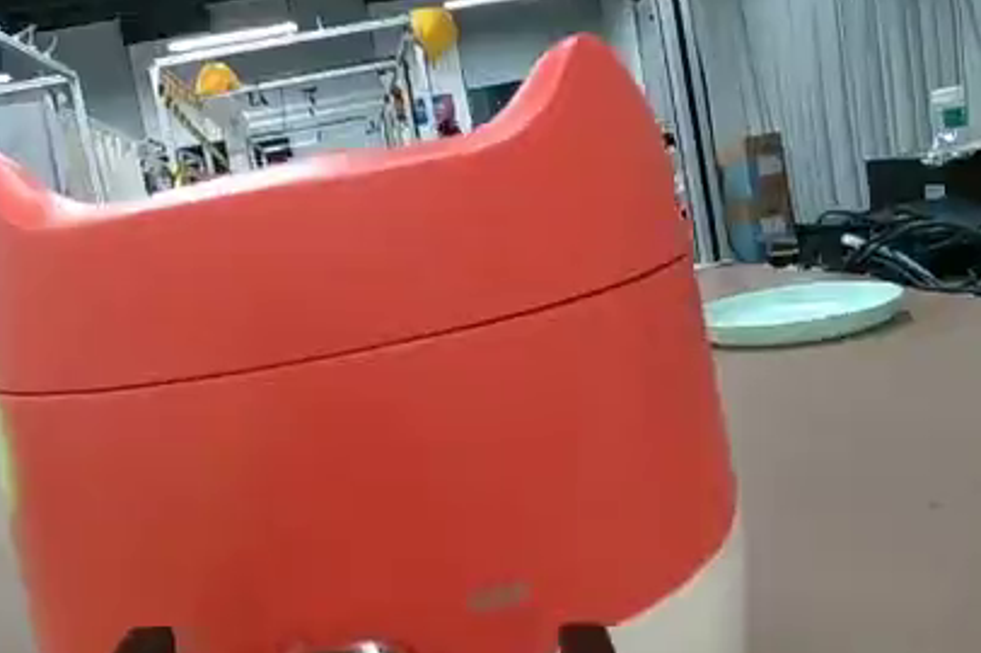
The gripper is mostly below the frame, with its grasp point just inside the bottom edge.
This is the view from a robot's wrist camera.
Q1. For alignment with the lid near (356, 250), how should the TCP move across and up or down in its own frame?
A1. 0.3 cm to the left / 6.6 cm up.

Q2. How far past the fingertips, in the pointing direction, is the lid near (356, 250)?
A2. 1.1 cm.

